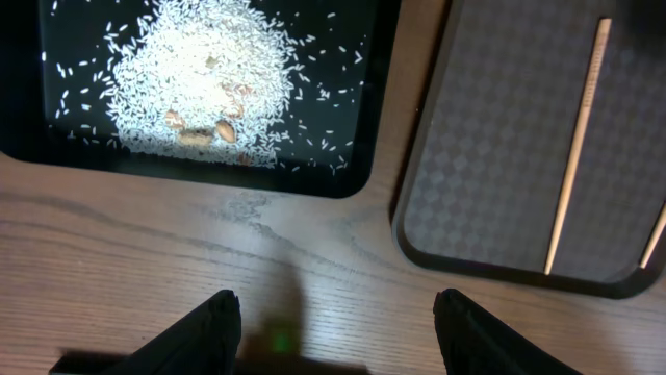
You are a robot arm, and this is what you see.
[request] Would a rightward sideways sweep of the gripper, in the camera's view, be the direction that could clip the thin wooden chopstick at column 605, row 24?
[reply] Yes.
[request] In the camera's view, which direction should the gripper travel to reach the thin wooden chopstick at column 605, row 24, left or right?
[reply] Right.
[request] Of the right or left border of the picture, which does the black tray at column 33, row 142 sit nearer to?
[reply] Left.
